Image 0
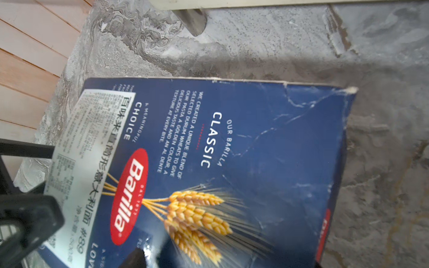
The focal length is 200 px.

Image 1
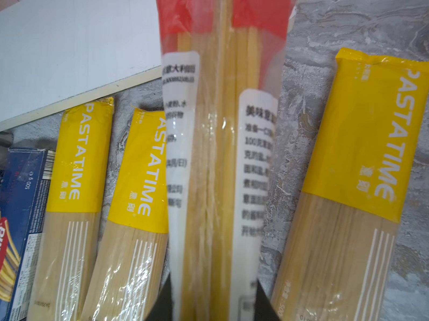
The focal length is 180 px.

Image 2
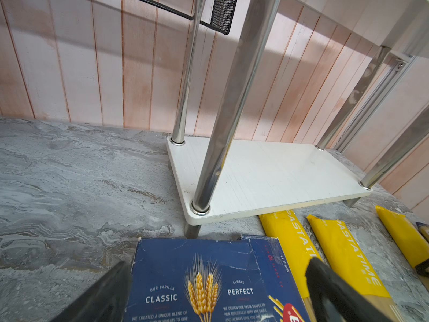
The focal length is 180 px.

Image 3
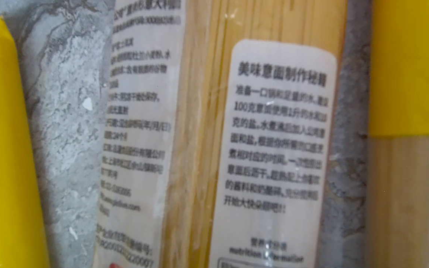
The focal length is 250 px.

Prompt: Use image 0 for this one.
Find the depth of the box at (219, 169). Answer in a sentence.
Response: Measured from the camera, the box at (219, 169) is 9.3 centimeters away.

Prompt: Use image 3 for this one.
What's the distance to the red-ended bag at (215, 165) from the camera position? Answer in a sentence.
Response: The red-ended bag at (215, 165) is at a depth of 7.8 centimeters.

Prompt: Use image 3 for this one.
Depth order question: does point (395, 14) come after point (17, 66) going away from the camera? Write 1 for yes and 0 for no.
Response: 0

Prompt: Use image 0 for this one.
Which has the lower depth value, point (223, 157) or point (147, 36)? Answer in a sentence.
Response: Of point (223, 157) and point (147, 36), nearest the camera position is point (223, 157).

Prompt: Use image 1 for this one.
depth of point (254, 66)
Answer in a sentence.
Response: Point (254, 66) has a depth from the camera of 6.4 centimeters.

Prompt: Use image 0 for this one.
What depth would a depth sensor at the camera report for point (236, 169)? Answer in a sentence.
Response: The depth of point (236, 169) is 8.9 centimeters.

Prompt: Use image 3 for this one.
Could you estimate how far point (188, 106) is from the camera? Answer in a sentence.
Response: The estimated depth of point (188, 106) from the camera is 8.1 centimeters.

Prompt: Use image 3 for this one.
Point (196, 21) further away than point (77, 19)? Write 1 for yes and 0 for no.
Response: 0

